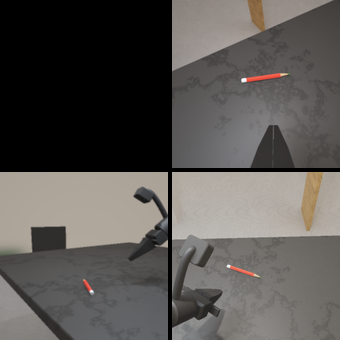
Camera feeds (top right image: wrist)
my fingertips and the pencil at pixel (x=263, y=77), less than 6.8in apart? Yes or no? Yes
